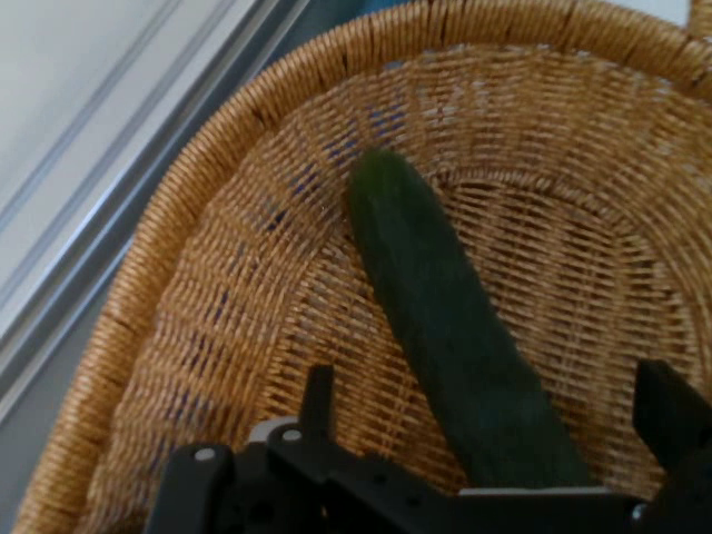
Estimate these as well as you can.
Along the camera's viewing axis, the spot at x=549, y=432 is twenty-three centimetres out.
From the camera's viewpoint, the closer of the spot at x=565, y=142 and the spot at x=7, y=196 is the spot at x=565, y=142.
Between the spot at x=3, y=463 and the spot at x=415, y=158, the one more in the foreground is the spot at x=415, y=158.
The estimated depth of the spot at x=397, y=352 from the camera is twenty-nine centimetres.
The distance between the camera and the spot at x=630, y=233 comes out to twenty-nine centimetres.
